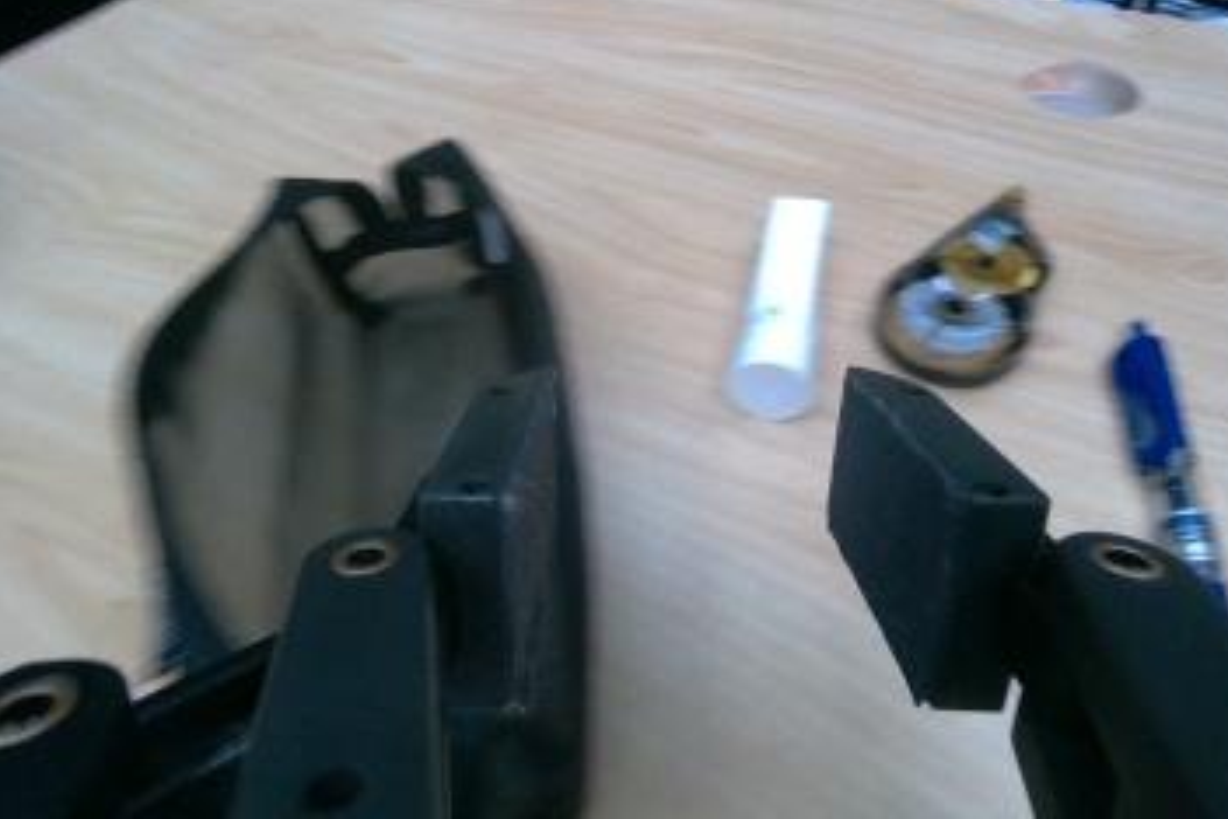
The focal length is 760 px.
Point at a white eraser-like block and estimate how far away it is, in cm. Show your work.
Location: (767, 386)
Edge pixels: (749, 305), (816, 311)
Size in pixels = sqrt((816 - 749)^2 + (311 - 305)^2) = 67 px
True size: about 2.1 cm
Distance from the camera = focal length * true size / size in pixels = 760 * 2.1 / 67 = 23.8 cm
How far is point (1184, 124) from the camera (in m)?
0.323
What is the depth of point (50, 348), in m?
0.288
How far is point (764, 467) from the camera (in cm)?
23.1
